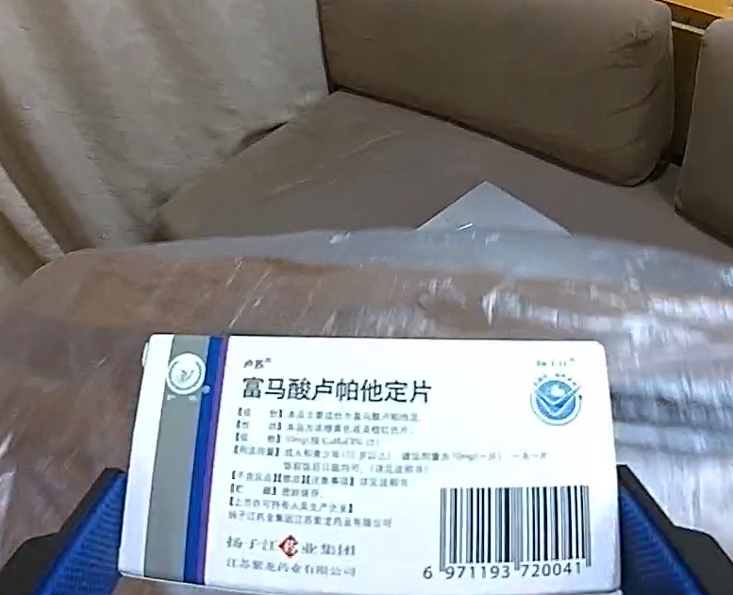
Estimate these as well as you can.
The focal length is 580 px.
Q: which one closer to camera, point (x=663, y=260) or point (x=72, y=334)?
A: Point (x=663, y=260) sits closer.
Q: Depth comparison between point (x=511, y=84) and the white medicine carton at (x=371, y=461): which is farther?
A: It would be point (x=511, y=84).
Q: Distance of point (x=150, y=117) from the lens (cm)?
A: 128.1 centimetres or so.
